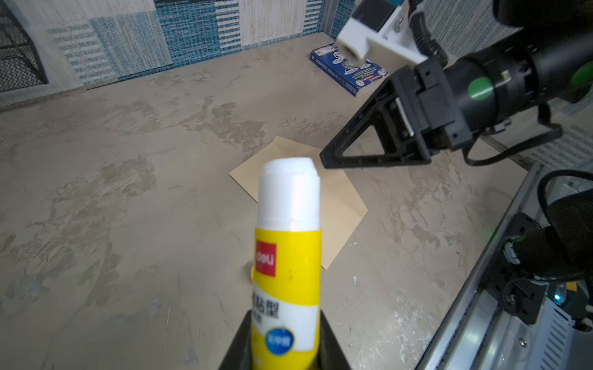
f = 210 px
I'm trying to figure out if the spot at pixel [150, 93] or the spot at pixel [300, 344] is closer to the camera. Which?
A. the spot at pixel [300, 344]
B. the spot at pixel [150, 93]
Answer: A. the spot at pixel [300, 344]
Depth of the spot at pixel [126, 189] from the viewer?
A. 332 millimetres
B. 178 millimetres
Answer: A. 332 millimetres
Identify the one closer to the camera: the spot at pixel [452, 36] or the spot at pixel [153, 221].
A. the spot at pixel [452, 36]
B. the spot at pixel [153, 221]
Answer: B. the spot at pixel [153, 221]
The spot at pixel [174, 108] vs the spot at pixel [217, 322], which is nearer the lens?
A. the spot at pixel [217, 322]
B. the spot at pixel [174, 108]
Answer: A. the spot at pixel [217, 322]
